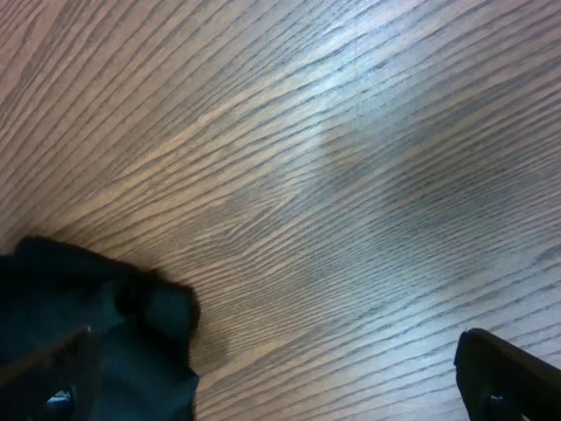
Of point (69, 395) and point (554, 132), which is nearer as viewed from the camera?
point (69, 395)

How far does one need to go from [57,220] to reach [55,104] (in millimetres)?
94

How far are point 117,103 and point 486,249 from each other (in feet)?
0.836

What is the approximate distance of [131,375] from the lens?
275mm

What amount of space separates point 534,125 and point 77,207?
313 mm

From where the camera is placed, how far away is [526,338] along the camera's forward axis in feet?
0.749

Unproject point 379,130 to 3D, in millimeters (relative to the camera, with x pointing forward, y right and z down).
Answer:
(217, 56, -46)

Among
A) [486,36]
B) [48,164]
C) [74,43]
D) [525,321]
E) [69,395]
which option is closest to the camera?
[69,395]

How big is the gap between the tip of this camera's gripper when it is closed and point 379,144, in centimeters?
15.5

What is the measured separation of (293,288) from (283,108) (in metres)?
0.121

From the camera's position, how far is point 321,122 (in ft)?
0.736

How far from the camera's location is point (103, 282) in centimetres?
29.2

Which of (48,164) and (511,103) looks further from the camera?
(48,164)

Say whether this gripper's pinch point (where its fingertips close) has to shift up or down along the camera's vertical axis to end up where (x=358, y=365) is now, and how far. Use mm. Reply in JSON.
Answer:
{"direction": "down", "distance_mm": 75}

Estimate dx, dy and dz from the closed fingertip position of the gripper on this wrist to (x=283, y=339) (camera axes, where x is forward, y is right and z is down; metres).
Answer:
(0.185, 0.003, 0.061)

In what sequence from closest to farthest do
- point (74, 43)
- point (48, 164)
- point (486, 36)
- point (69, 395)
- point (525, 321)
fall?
point (69, 395)
point (486, 36)
point (525, 321)
point (74, 43)
point (48, 164)

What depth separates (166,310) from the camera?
291 mm

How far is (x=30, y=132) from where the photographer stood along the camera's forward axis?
0.949 ft

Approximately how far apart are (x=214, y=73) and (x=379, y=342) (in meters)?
0.207

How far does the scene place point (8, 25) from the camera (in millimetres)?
266

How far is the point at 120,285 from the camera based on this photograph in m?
0.288

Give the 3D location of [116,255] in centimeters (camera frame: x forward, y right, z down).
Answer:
(30.2, -13.2, 3.6)

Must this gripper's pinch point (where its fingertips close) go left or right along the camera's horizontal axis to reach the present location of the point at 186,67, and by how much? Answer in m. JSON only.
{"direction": "left", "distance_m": 0.059}

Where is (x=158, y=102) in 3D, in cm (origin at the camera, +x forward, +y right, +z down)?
(25.1, -8.1, -7.2)

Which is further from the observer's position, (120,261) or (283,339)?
(120,261)

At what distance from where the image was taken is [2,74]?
0.920ft

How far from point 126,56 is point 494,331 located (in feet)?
0.959
